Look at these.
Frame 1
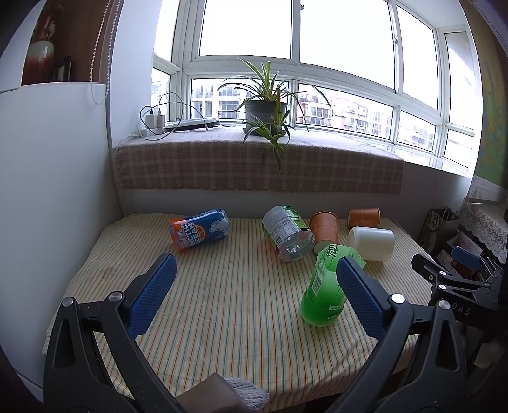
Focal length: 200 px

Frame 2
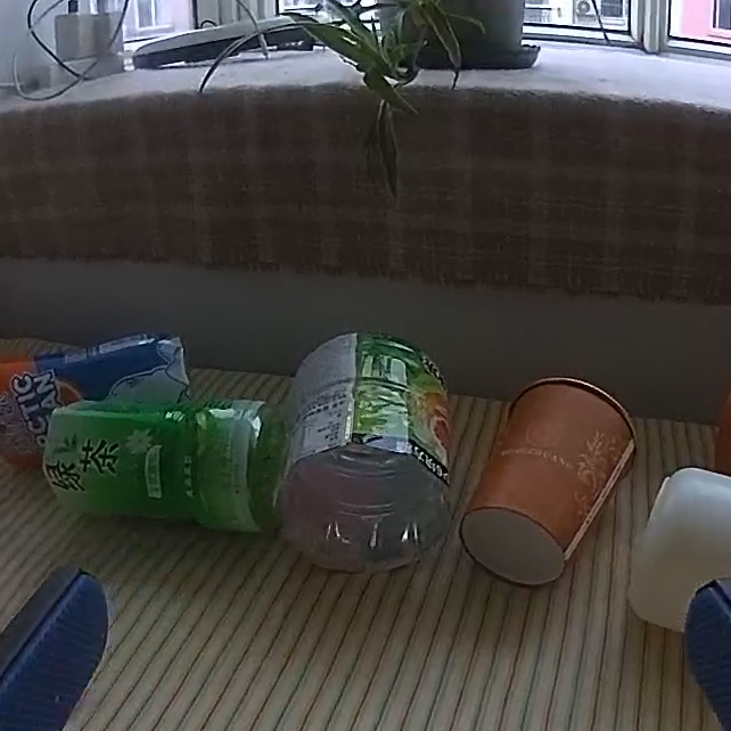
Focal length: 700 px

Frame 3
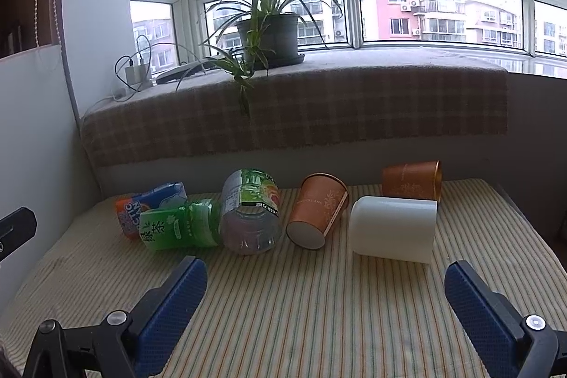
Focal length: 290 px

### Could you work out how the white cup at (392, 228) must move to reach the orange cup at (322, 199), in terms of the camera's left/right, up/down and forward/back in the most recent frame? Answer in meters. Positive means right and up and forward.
[-0.077, 0.027, 0.065]

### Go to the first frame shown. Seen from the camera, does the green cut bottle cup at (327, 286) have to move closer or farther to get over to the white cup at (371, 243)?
farther

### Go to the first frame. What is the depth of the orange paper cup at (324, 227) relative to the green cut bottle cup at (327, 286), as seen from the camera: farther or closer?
farther

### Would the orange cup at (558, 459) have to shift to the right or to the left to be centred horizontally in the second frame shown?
left

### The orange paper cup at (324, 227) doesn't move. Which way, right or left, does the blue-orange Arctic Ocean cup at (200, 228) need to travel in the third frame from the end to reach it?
right

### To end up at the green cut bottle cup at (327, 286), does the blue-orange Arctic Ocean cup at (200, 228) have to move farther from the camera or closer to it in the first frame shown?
closer

